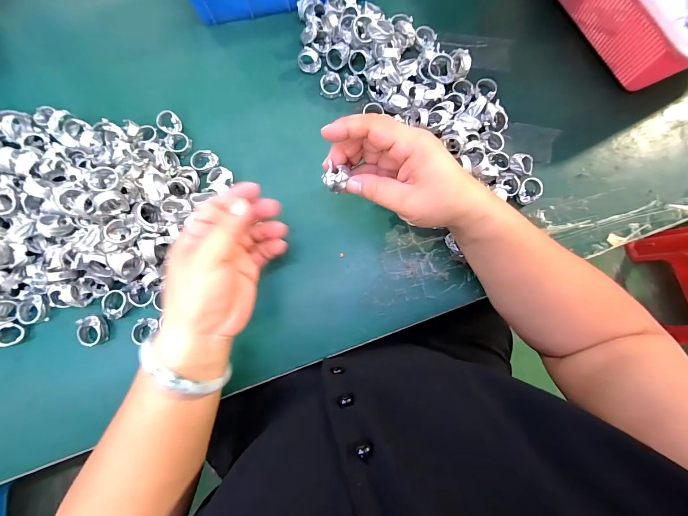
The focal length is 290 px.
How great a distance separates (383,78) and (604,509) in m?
0.372

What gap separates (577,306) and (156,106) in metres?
0.493

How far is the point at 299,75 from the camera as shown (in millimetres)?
351

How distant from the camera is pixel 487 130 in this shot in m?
0.326

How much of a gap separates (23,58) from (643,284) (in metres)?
1.663

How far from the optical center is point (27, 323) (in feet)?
0.990

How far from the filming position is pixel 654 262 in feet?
3.325

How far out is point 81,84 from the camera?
1.187 ft

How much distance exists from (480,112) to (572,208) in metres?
0.147

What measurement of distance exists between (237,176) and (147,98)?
163 mm

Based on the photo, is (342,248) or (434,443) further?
(342,248)

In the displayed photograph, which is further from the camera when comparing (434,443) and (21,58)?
(21,58)

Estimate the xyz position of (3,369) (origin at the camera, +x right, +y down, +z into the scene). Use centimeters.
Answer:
(-34.7, 11.4, 30.0)

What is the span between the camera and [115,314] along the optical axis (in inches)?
11.82

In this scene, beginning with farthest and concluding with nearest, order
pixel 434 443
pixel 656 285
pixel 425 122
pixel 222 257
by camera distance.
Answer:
pixel 656 285
pixel 425 122
pixel 222 257
pixel 434 443

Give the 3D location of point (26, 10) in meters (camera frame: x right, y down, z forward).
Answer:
(-0.409, -0.319, 0.378)

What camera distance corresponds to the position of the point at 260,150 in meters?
0.334

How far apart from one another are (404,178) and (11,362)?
43.0 cm

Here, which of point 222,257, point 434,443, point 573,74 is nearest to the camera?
point 434,443

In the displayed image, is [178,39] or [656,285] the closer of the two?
[178,39]

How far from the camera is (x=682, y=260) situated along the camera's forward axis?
35.61 inches

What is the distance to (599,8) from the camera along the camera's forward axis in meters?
0.308

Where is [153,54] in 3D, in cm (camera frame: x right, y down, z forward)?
(-24.1, -25.8, 37.3)
